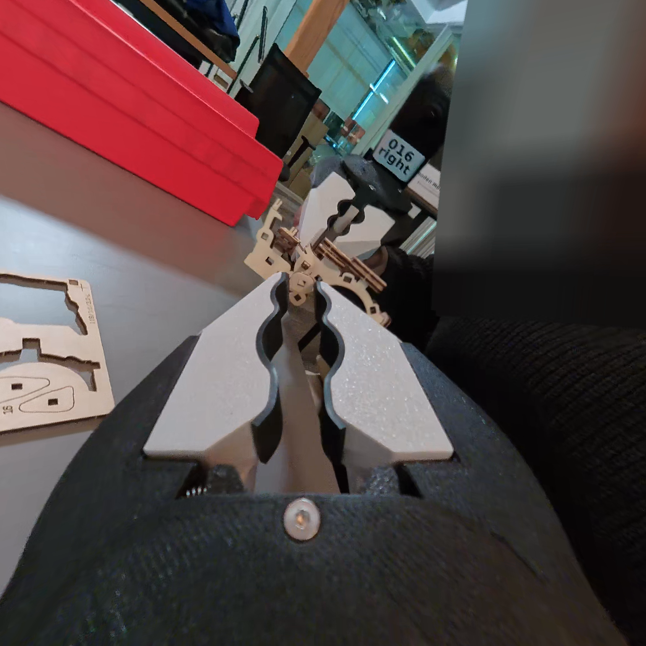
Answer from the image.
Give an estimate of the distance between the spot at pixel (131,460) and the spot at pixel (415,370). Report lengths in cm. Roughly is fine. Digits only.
7

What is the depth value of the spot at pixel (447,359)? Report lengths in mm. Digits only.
290

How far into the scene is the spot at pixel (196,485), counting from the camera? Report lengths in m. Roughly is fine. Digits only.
0.06

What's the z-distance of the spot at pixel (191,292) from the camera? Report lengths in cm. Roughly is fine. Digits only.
24

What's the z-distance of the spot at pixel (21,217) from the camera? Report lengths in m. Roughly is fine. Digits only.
0.18

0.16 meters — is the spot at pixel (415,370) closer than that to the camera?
yes

